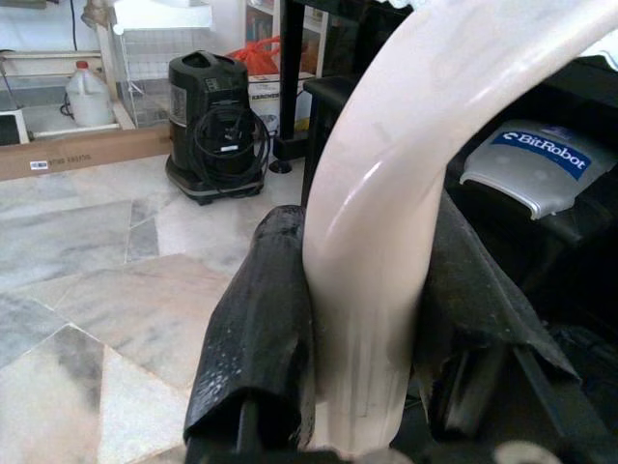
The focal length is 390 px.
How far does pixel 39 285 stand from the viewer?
0.923 meters

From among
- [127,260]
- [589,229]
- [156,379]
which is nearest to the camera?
[589,229]

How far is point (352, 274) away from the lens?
60 mm

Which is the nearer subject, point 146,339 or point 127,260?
point 146,339

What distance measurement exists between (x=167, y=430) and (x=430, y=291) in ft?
2.650

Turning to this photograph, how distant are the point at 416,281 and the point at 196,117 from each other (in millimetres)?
1140

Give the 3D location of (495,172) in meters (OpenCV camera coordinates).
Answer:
(0.296, -0.079, 0.624)

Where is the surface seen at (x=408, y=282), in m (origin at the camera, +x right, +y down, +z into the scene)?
(0.016, 0.010, 0.062)

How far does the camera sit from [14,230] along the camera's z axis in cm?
105.4

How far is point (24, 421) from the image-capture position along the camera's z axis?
2.287ft

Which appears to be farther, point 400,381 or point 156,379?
point 156,379

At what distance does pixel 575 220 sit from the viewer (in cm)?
59.5

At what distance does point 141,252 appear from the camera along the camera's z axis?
104.8 centimetres

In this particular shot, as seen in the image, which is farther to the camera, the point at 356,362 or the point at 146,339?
the point at 146,339

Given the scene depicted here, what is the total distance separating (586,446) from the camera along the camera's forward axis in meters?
0.076

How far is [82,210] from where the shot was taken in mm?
1158

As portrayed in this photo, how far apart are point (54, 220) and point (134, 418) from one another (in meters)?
0.673

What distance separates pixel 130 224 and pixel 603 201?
1.125 m

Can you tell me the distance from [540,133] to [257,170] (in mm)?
818

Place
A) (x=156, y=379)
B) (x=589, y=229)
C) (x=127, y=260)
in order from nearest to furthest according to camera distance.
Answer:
(x=589, y=229) < (x=156, y=379) < (x=127, y=260)

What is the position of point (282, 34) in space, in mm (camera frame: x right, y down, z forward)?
(-95, -585, 1209)

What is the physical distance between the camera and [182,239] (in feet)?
3.635

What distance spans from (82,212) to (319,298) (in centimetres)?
128.9
